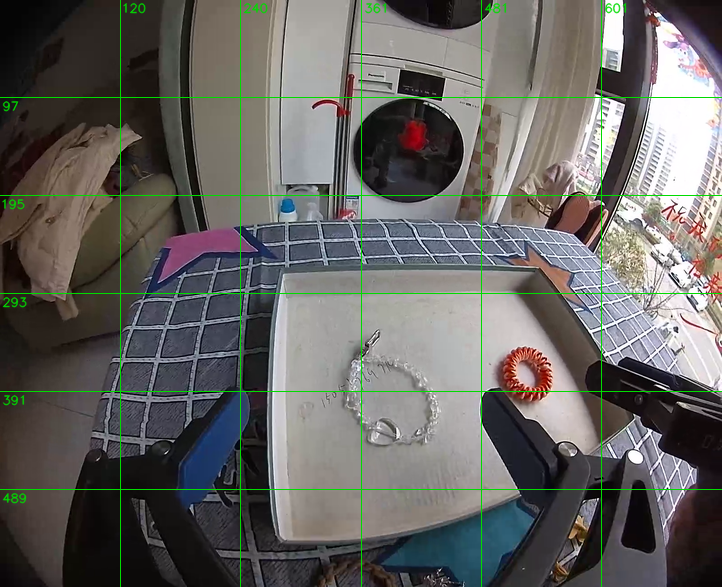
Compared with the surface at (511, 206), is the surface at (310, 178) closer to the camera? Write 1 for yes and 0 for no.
0

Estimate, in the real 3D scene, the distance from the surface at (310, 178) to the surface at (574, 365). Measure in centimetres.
120.6

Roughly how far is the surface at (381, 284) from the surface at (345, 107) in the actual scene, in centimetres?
84.1

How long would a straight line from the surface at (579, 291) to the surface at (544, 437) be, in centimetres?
37.7

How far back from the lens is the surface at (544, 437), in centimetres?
6.8

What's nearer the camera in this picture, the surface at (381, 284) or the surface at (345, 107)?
surface at (381, 284)

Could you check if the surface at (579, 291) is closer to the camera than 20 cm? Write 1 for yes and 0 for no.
0

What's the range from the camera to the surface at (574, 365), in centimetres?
22.3

